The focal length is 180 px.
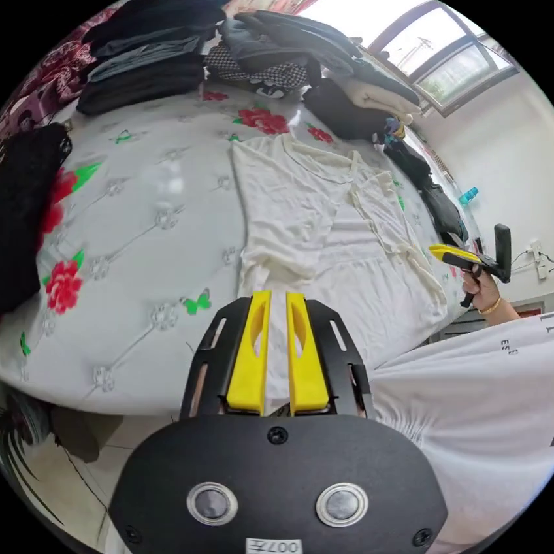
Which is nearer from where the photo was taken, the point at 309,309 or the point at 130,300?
the point at 309,309

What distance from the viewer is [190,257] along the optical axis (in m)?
0.21

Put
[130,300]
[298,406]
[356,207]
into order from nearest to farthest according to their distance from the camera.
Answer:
[298,406], [130,300], [356,207]

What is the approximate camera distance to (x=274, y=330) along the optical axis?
222 millimetres

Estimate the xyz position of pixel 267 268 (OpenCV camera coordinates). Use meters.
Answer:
(-0.012, -0.011, 0.241)

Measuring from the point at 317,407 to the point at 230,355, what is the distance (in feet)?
0.14

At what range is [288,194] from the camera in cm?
29.2

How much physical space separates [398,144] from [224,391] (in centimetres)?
85.3

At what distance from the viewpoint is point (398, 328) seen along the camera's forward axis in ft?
0.98

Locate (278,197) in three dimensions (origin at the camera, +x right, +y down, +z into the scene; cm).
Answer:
(0.2, -12.8, 28.3)

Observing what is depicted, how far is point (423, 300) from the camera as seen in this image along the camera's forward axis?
351 mm

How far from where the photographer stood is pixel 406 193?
1.630 ft

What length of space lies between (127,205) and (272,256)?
22.4cm

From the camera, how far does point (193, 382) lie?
0.06 metres

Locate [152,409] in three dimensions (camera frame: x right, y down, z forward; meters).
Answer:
(-0.145, 0.147, 0.146)

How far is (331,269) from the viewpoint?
0.28 m

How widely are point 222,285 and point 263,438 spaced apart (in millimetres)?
192

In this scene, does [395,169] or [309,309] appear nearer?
[309,309]

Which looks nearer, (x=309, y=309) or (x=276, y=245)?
(x=309, y=309)

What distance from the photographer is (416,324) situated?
32.2cm

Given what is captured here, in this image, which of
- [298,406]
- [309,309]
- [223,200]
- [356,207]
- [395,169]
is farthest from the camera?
[395,169]

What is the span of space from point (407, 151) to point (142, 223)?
848mm

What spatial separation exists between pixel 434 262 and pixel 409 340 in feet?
1.00
